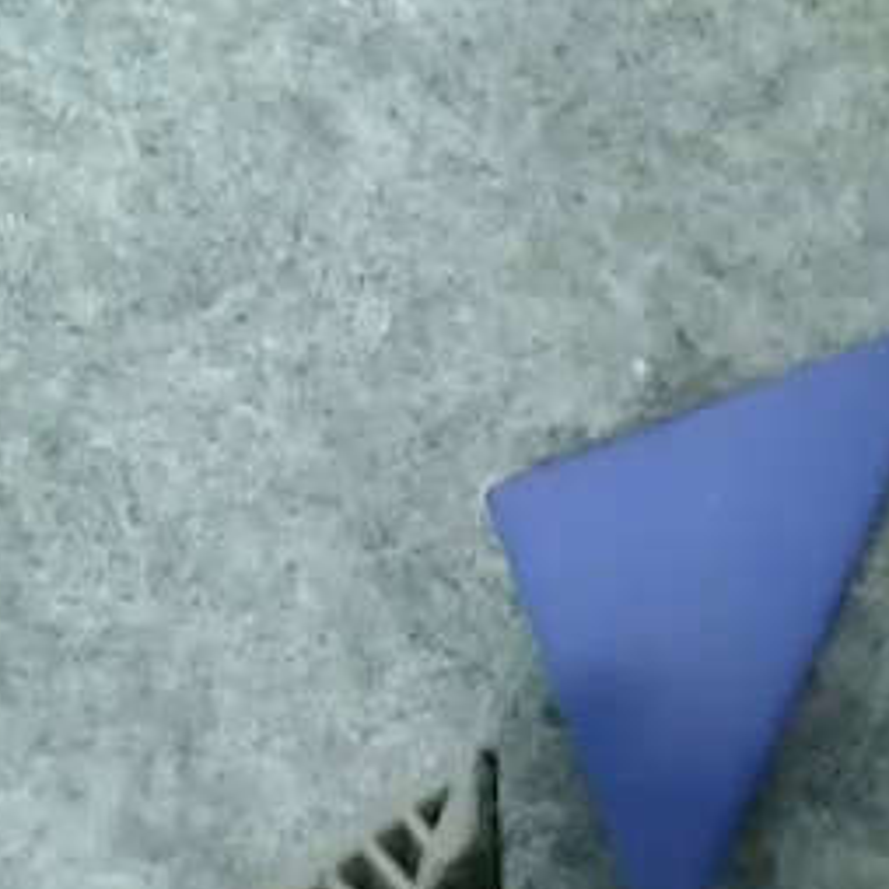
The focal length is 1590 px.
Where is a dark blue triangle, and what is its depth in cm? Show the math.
Position in the image: (705, 586)
Edges: (487, 497), (825, 650)
Apparent size = √((825 - 487)² + (650 - 497)²) = 371 px
True size ≈ 3.0 cm
Distance from the camera = focal length × true size / apparent size = 1590 × 3.0 / 371 = 12.9 cm
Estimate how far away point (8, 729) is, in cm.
13.3
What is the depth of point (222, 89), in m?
0.138
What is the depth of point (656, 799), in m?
0.125
